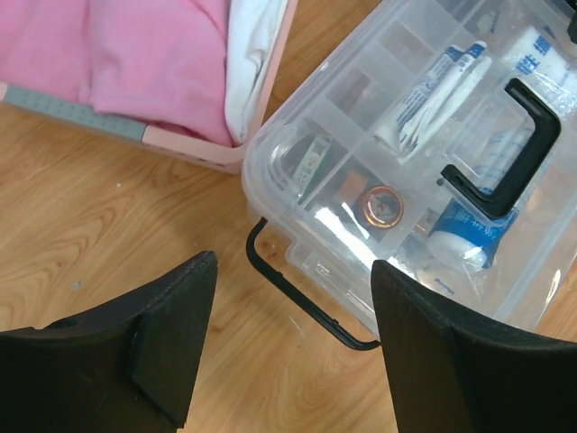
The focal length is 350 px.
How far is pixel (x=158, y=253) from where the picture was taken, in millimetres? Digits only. 281
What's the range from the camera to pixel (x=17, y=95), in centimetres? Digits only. 20.0
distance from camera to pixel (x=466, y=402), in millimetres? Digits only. 66
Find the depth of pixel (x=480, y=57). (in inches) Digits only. 7.8
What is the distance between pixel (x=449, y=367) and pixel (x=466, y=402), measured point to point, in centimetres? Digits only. 0.8
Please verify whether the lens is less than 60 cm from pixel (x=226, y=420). Yes.
